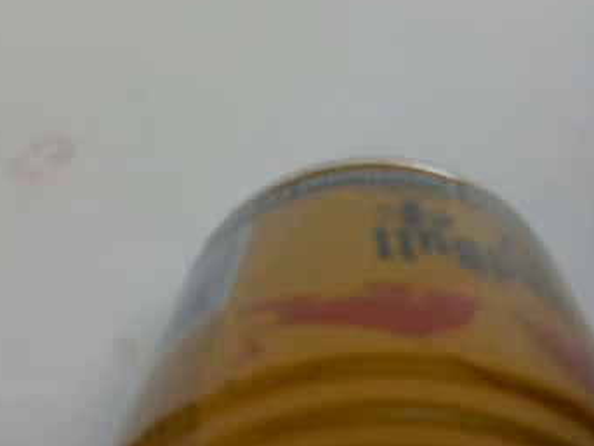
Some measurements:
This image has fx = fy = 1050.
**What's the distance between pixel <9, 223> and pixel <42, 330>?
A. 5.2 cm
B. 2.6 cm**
B

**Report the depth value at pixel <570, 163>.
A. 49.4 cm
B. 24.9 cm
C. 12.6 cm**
B

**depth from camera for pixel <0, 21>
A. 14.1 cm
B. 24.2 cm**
B

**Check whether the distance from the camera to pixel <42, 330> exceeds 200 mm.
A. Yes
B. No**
A

